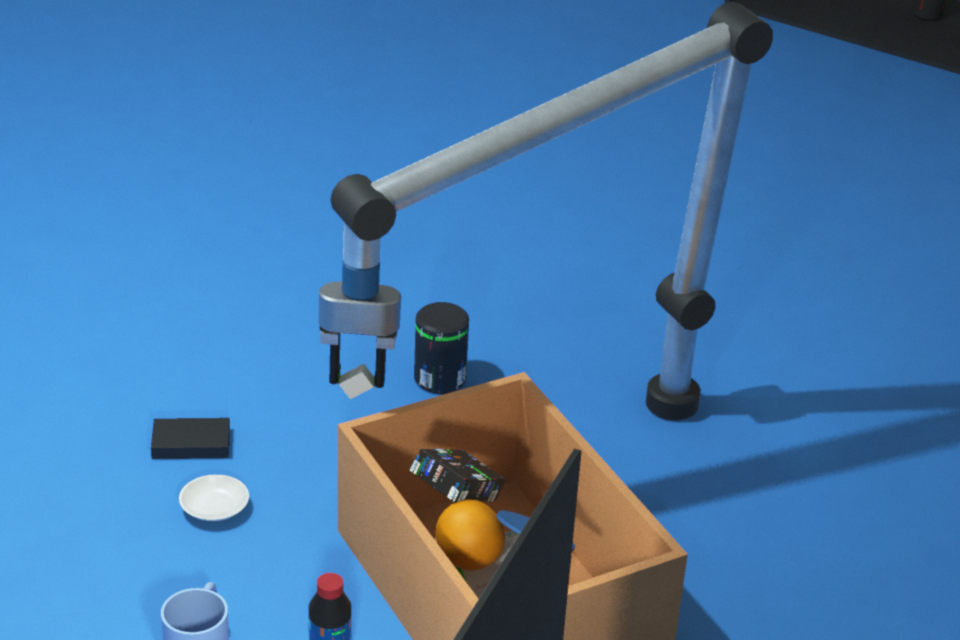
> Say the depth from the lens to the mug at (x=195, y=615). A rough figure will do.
217cm.
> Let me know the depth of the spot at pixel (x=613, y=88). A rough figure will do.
224cm.
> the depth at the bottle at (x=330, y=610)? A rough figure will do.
211cm.
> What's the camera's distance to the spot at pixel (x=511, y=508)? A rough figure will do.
241cm.
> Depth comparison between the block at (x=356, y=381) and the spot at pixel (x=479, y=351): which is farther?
The spot at pixel (x=479, y=351).
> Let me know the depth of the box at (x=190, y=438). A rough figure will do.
247cm.
